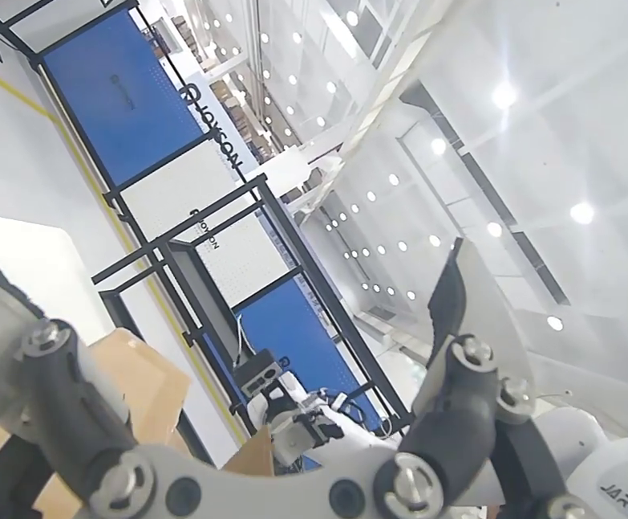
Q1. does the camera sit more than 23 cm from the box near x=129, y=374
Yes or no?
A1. Yes

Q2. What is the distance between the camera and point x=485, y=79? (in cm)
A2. About 469.3 cm

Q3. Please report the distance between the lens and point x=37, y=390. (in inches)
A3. About 2.7 in

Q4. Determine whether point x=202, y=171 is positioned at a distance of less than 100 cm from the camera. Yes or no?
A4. No

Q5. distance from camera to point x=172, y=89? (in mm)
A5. About 3184 mm

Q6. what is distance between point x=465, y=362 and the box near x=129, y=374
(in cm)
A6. About 45.2 cm

